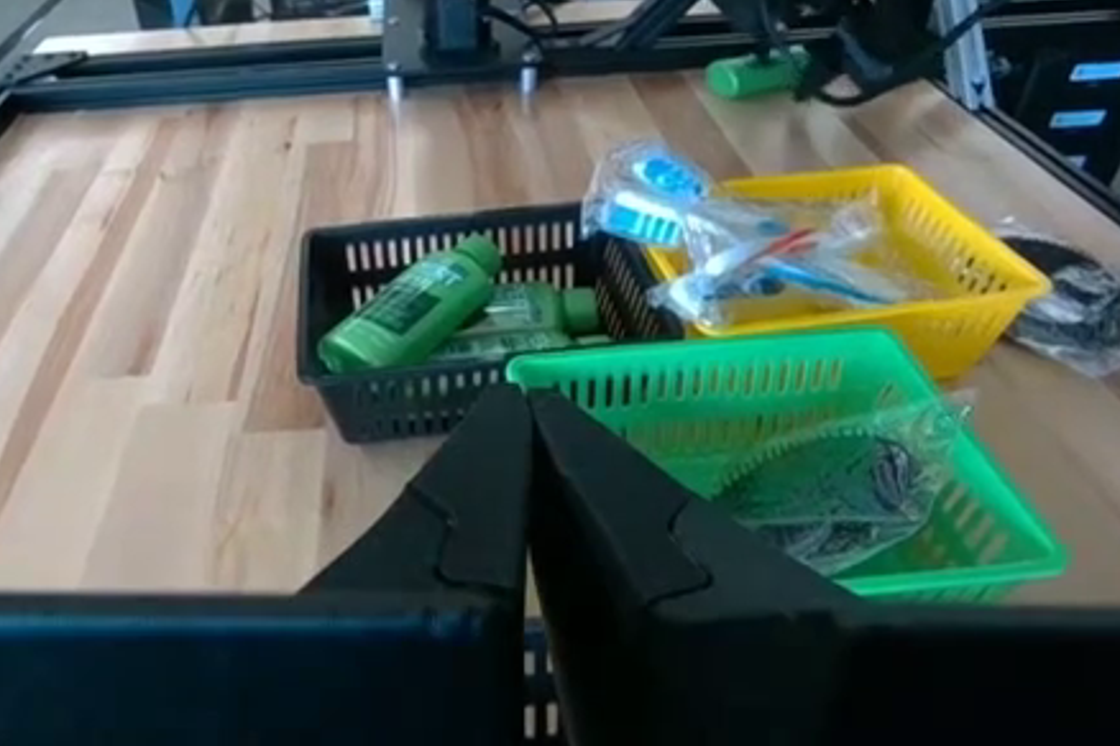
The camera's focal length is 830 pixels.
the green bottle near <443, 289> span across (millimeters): 33
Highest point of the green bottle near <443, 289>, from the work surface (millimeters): 56
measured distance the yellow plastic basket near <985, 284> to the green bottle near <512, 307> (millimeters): 213
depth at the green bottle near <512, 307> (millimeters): 399
